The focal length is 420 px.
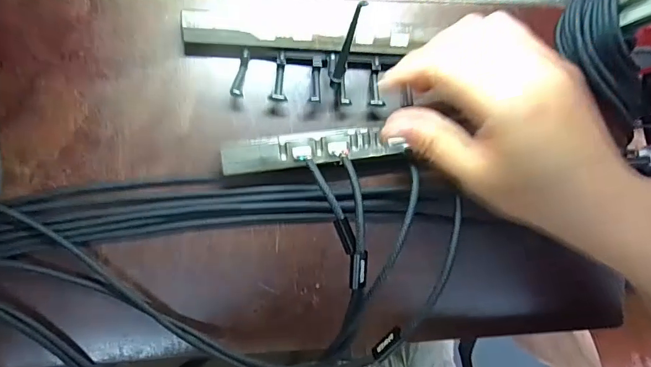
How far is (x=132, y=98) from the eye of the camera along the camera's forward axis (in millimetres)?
252

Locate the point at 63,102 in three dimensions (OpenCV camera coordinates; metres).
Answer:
(-0.160, -0.049, 0.248)

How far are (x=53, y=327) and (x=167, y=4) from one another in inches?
8.42

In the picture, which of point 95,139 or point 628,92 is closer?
point 95,139

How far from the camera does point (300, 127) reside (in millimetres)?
272

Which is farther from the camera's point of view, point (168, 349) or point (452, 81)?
point (168, 349)

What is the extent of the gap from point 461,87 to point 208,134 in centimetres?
15.1

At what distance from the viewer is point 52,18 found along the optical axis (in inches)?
9.64

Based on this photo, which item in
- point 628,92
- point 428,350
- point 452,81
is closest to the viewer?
point 452,81

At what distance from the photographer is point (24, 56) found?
24.4cm

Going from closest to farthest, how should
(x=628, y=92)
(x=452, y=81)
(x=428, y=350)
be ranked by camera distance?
(x=452, y=81) < (x=628, y=92) < (x=428, y=350)

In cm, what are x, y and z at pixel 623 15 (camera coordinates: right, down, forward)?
(17.4, -9.9, 25.6)

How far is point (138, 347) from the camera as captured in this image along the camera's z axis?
0.26 m

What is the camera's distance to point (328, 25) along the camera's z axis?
0.26 m

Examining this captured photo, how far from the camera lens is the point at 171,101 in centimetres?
25.7

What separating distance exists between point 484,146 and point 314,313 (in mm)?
152

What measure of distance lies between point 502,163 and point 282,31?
0.14m

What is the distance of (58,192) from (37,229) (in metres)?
0.02

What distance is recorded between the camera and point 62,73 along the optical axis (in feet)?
0.81

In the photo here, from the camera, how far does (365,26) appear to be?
0.850 ft

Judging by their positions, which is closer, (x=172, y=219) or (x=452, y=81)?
(x=452, y=81)

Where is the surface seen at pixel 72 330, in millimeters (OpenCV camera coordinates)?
(-160, 93, 257)

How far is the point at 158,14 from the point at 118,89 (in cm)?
5.3
